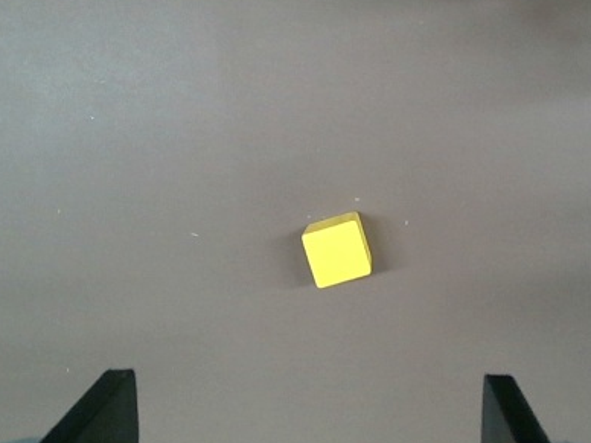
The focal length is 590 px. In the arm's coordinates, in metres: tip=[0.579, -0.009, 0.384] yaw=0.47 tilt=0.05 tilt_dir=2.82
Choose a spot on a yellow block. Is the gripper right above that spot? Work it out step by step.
Yellow block: pixel (335, 241)
Spot straight below the gripper: (354, 206)
Offset right in the image ≈ -0.014 m
Offset up in the image ≈ -0.022 m
Image right, in the arm's axes = (cos(yaw), sin(yaw)) = (cos(0.47), sin(0.47)) = (0.892, 0.453)
Image up, in the arm's axes = (-sin(yaw), cos(yaw)) = (-0.453, 0.892)
Move = offset right × image right + offset up × image up = -0.014 × (0.892, 0.453) + (-0.022) × (-0.453, 0.892) = (-0.003, -0.026) m
New position = tip + move = (0.579, -0.009) + (-0.003, -0.026) = (0.576, -0.035) m
Length of the move = √((-0.003)² + (-0.026)²) = 0.026 m
Lined up (within 0.02 m)? 0.026 ≥ 0.02, so no
